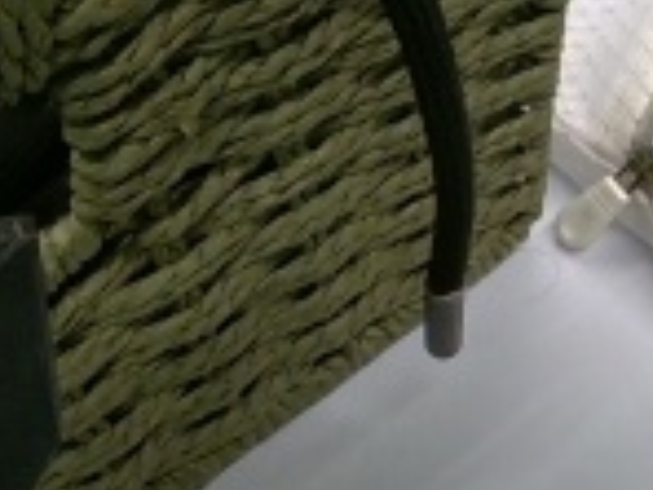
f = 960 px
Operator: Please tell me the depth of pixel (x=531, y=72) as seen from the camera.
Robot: approximately 16.9 cm
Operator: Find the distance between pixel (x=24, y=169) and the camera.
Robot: approximately 13.8 cm
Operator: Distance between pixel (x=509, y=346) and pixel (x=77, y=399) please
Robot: approximately 9.3 cm
